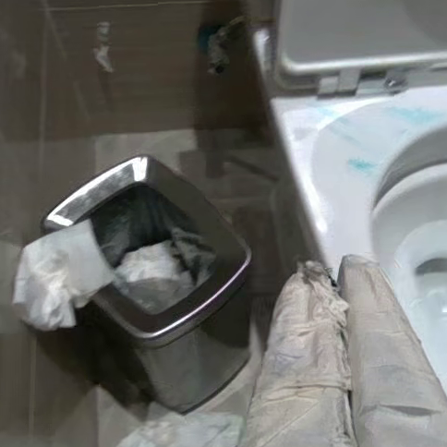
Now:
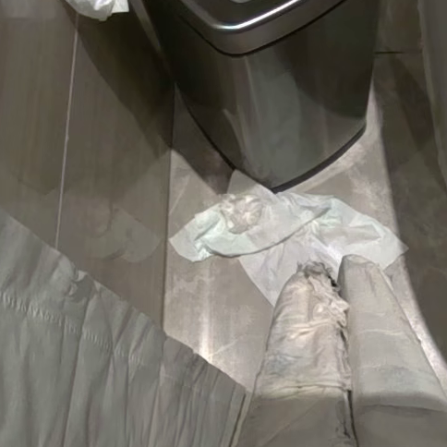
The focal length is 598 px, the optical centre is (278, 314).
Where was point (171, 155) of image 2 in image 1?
[97, 390]
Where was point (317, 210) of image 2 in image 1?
[220, 426]
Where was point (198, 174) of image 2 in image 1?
[121, 404]
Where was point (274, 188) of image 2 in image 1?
[184, 412]
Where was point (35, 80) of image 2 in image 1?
[14, 392]
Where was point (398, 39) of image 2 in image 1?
[268, 283]
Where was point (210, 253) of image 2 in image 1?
out of view
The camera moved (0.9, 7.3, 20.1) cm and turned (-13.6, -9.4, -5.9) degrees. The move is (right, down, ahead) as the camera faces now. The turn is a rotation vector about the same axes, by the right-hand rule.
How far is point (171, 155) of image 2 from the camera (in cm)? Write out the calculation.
In image 1: (97, 390)
Lens distortion: small
With the camera's turn undone = (97, 390) rotated by (13.6, 9.4, 5.9) degrees = (201, 234)
Disparity in y = 234 - 155 = 79 px
Pixels from centre = 234 - 314 = -80 px
Depth = (focal length * move down - pixels from centre * move ahead) / disparity = (598 * 7.3 - (-80) * 20.1) / 79 = (4365.4 - (-1608)) / 79 = 5973.4 / 79 = 75.6 cm
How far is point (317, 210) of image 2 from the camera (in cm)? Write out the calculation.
In image 1: (220, 426)
Lens distortion: small
With the camera's turn undone = (220, 426) rotated by (13.6, 9.4, 5.9) degrees = (315, 281)
Disparity in y = 281 - 210 = 71 px
Pixels from centre = 281 - 314 = -33 px
Depth = (focal length * move down - pixels from centre * move ahead) / disparity = (598 * 7.3 - (-33) * 20.1) / 71 = (4365.4 - (-663.3)) / 71 = 5028.7 / 71 = 70.8 cm
